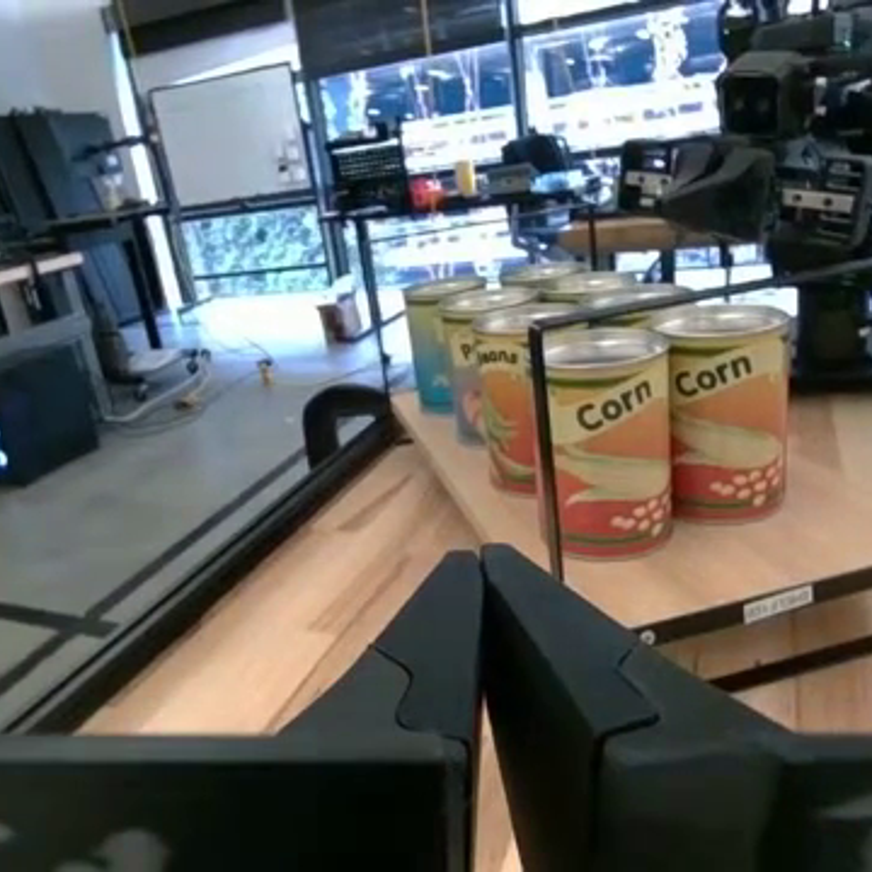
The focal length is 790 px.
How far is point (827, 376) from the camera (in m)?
0.663
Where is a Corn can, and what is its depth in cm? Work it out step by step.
Position in the image: (500, 328)
Edge pixels: (491, 469), (525, 305)
Size in pixels = sqrt((525 - 491)^2 + (469 - 305)^2) = 167 px
True size ≈ 10.0 cm
Depth = focal length * true size / size in pixels = 790 * 10.0 / 167 = 47.3 cm
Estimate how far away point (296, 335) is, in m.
4.870
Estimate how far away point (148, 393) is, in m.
4.031
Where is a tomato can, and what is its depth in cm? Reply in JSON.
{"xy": [425, 294], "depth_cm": 59.2}
